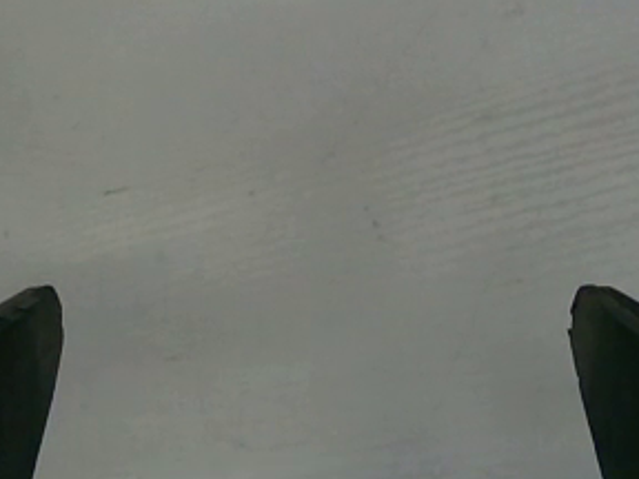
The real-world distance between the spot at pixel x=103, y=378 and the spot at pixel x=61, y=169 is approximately 0.076 metres.
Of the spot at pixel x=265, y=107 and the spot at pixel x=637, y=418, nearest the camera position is the spot at pixel x=637, y=418.
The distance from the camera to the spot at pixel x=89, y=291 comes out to 0.309 metres.
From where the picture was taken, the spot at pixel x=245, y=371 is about 0.290 metres away.
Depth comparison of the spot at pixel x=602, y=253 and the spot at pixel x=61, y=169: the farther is the spot at pixel x=61, y=169.
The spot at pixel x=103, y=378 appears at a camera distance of 0.306 metres.
